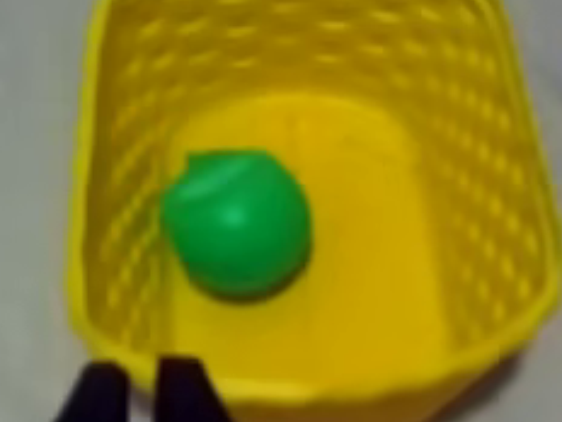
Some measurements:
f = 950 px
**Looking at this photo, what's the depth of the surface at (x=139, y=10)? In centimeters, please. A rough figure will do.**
The depth is 40 centimeters.

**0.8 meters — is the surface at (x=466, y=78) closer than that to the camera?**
Yes.

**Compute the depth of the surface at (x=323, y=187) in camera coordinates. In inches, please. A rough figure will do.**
18 inches from the camera.

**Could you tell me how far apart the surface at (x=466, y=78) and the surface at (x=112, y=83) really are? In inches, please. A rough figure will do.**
About 6 inches apart.

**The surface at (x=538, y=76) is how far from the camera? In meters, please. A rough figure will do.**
The depth is 0.49 meters.

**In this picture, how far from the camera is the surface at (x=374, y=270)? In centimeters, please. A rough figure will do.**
That's 44 centimeters.

